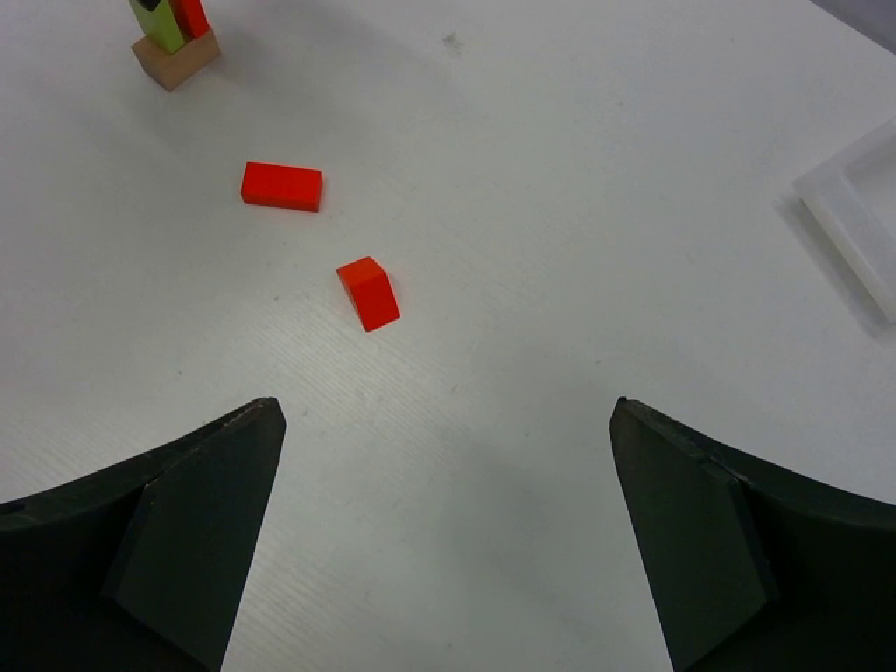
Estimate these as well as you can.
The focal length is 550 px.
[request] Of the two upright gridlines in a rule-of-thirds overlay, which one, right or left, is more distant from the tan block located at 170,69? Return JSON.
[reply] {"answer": "right"}
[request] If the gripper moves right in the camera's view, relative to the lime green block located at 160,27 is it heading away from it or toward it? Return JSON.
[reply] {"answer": "away from it"}
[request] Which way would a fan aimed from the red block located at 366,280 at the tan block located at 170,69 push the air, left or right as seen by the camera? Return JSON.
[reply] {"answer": "left"}
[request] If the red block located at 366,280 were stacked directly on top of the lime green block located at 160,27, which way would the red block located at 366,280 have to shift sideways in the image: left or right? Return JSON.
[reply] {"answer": "left"}
